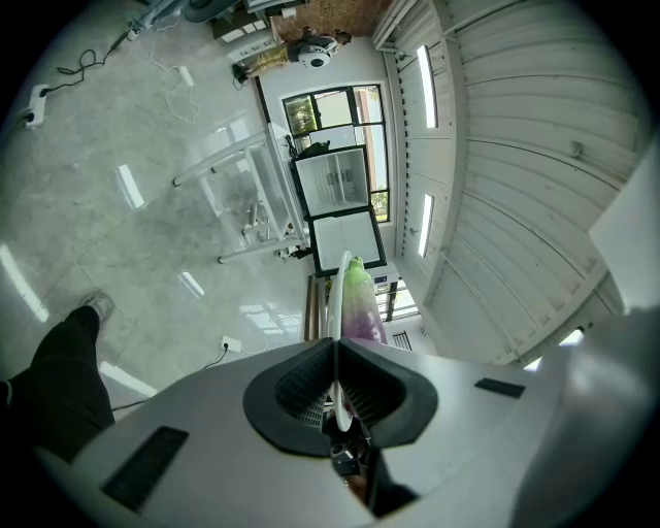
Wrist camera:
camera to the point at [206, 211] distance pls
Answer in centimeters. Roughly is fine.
I'd say 103 centimeters.
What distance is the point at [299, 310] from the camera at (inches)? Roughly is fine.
107 inches, roughly.
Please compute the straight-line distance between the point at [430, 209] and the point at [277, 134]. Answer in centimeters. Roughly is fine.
The distance is about 240 centimeters.
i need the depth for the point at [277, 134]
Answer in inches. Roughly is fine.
Depth: 28 inches.
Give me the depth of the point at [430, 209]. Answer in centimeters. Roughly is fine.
219 centimeters from the camera.
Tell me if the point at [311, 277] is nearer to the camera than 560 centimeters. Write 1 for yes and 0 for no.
1
